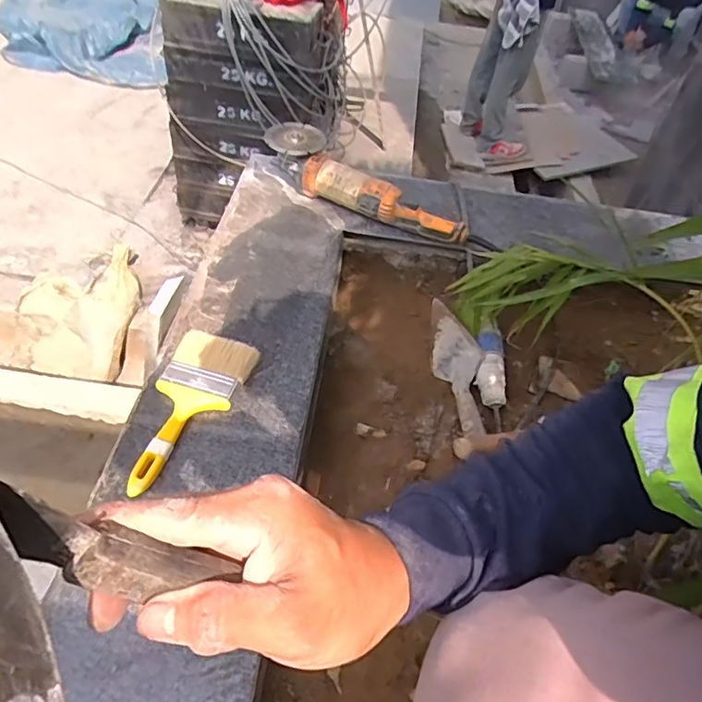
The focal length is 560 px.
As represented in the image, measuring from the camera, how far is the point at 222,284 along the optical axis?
85.4 cm

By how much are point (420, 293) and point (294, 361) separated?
0.336m

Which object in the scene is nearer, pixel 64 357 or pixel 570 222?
pixel 570 222

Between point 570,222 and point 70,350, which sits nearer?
point 570,222

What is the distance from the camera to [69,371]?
220.8 cm

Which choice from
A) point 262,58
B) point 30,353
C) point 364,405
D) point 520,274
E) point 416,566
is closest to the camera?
point 416,566

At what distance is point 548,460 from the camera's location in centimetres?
32.1

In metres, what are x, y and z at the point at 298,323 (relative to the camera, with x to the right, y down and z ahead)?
(-0.075, -0.039, 0.809)

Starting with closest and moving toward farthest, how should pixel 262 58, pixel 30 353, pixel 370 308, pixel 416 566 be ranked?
pixel 416 566
pixel 370 308
pixel 262 58
pixel 30 353

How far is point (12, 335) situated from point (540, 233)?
2173 millimetres

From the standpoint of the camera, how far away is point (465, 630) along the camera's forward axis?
0.265m

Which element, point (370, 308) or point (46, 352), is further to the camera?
point (46, 352)

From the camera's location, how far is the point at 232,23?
1943mm

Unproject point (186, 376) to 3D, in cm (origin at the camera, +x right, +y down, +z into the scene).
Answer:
(-20.5, 3.2, 69.6)

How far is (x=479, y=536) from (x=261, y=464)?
0.409 m

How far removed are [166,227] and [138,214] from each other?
0.523 feet

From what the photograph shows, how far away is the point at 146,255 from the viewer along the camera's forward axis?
245.6cm

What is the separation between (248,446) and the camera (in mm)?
663

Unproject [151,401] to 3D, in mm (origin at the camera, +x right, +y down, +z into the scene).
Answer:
(-246, 62, 690)

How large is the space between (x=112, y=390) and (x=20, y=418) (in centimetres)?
29.6

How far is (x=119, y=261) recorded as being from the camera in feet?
7.556

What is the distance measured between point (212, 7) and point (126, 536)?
7.084ft

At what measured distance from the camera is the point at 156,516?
0.727ft
